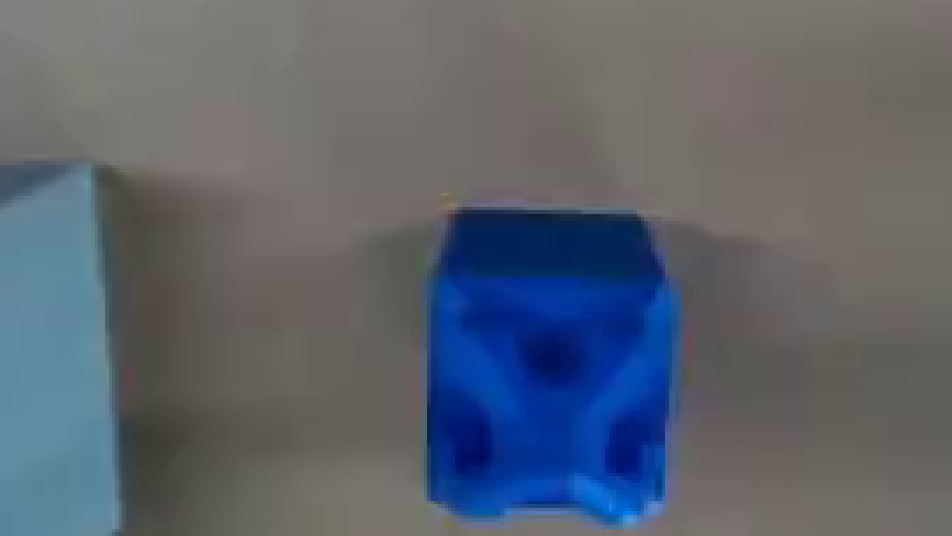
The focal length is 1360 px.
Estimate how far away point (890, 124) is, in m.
0.315
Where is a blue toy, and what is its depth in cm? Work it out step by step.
Location: (547, 362)
Opposite edges: (428, 366), (677, 366)
Size in pixels = 677 - 428 = 249 px
Actual size ≈ 4.5 cm
Distance from the camera = focal length · actual size / size in pixels = 1360 · 4.5 / 249 = 24.6 cm
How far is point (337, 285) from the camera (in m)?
0.323
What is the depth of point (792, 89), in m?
0.314
